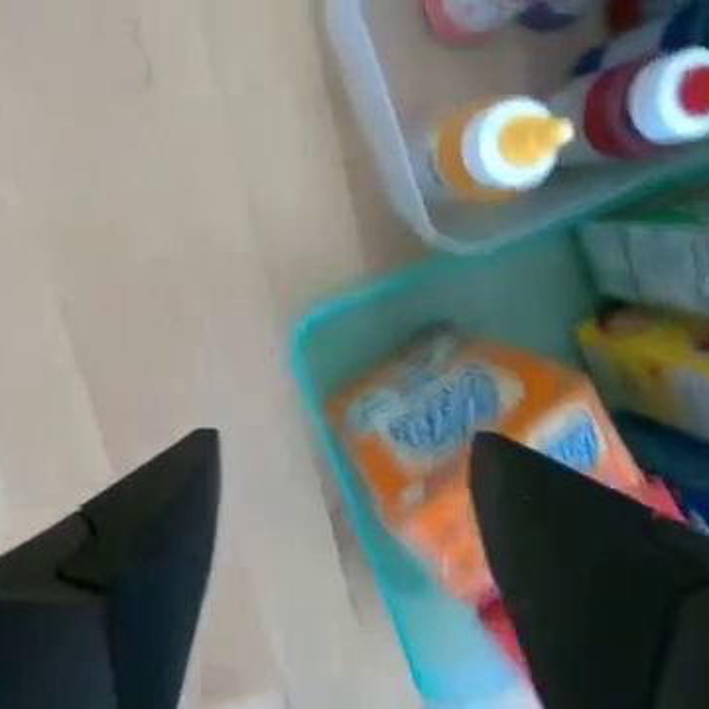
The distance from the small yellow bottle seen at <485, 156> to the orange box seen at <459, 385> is 3 in.
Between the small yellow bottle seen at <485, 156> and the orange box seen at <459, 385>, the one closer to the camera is the small yellow bottle.
